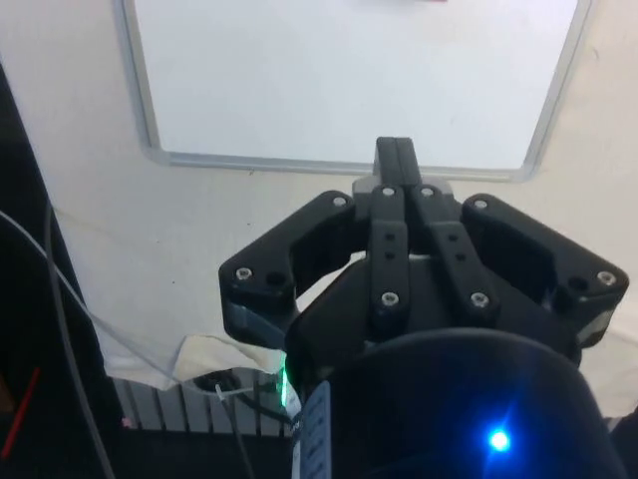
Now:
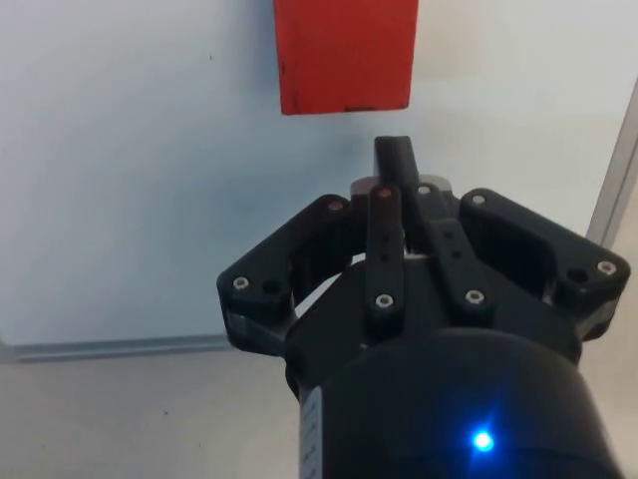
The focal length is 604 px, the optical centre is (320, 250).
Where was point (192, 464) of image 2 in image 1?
hidden
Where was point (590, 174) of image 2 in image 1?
[553, 61]
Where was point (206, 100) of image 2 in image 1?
out of view
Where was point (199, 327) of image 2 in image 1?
[292, 152]
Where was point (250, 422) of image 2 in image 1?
hidden
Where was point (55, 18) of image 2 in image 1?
out of view
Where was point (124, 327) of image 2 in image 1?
[243, 146]
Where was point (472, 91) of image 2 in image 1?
out of view
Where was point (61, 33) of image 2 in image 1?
out of view
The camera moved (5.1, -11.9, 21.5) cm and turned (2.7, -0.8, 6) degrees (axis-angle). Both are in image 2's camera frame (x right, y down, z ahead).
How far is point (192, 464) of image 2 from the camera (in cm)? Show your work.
Same point in image 1: hidden, so can't triangulate
Depth ≈ 53.8 cm
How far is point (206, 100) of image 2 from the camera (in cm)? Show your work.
Same point in image 1: out of view, so can't triangulate
Depth ≈ 28.5 cm
